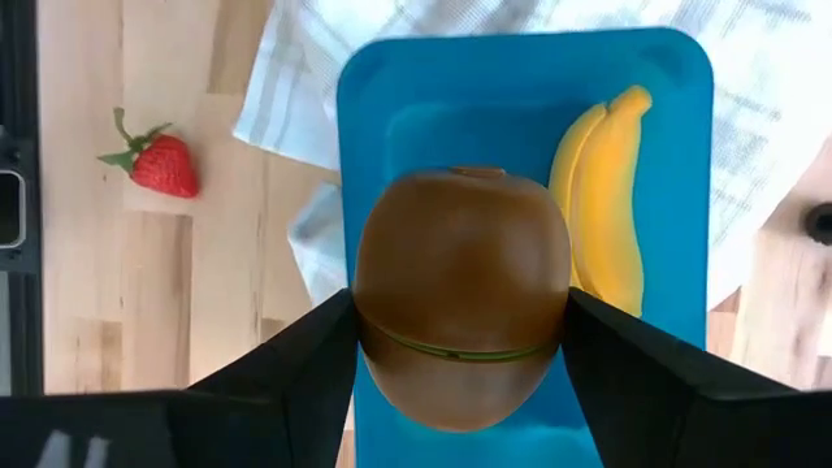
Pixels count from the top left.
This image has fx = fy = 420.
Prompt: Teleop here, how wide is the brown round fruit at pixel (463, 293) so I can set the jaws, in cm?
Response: 5 centimetres.

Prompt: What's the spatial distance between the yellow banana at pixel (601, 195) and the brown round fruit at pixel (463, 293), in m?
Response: 0.11 metres.

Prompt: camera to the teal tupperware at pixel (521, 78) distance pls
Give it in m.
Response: 0.18 metres.

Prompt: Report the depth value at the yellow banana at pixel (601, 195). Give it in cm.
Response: 17 centimetres.

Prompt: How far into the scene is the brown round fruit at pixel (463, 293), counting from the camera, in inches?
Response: 3 inches.

